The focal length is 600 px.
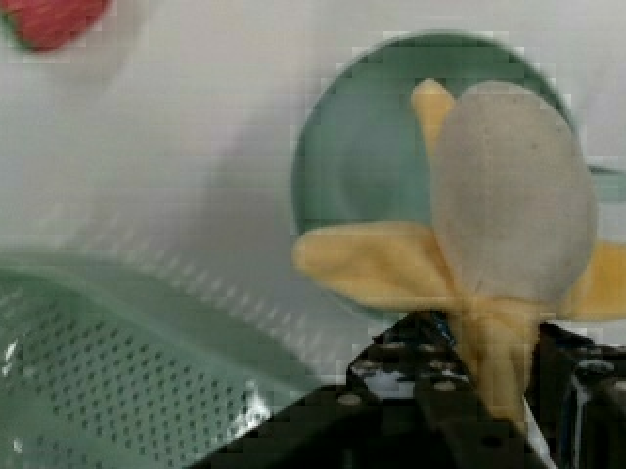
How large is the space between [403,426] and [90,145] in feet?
0.97

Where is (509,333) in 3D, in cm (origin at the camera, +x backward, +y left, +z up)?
(-14.4, -4.8, -2.4)

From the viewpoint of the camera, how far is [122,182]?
1.129 feet

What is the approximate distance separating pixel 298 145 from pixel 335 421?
245 millimetres

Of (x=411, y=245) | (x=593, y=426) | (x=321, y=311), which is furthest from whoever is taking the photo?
(x=321, y=311)

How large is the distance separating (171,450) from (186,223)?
11.9 centimetres

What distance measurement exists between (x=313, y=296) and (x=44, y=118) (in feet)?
0.60

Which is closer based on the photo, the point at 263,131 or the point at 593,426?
the point at 593,426

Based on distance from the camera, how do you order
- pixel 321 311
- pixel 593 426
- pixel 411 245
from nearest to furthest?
pixel 593 426 < pixel 411 245 < pixel 321 311

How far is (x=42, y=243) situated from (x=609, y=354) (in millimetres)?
303

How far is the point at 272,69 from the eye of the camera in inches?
13.41

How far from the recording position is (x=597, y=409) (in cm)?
11.8

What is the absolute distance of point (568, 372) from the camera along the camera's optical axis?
13.0cm

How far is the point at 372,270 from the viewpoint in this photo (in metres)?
0.17

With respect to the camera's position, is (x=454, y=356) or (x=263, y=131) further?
(x=263, y=131)

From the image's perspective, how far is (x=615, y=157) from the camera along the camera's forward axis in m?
0.31

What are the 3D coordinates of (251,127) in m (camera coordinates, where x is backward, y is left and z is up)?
(-0.338, 0.034, 0.059)

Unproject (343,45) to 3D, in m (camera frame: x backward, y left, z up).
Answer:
(-0.335, -0.017, 0.105)

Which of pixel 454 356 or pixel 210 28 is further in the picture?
pixel 210 28

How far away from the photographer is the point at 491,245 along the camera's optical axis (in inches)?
6.13

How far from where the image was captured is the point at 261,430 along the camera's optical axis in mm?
99

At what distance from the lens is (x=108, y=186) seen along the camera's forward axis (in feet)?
1.13

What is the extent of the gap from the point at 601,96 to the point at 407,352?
0.25 meters
